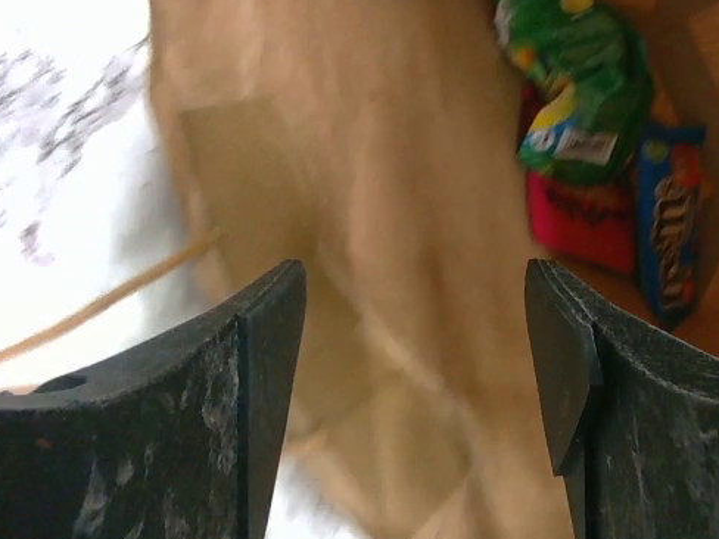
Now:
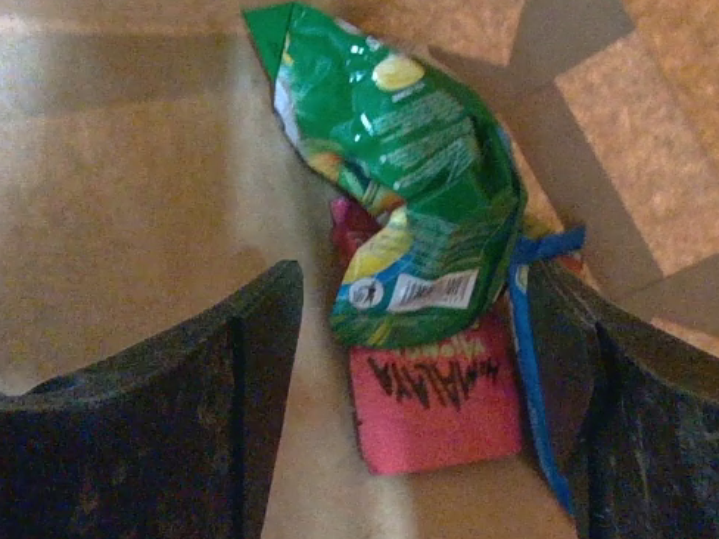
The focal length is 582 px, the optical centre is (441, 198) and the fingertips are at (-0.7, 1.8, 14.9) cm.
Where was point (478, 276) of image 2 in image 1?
[617, 142]
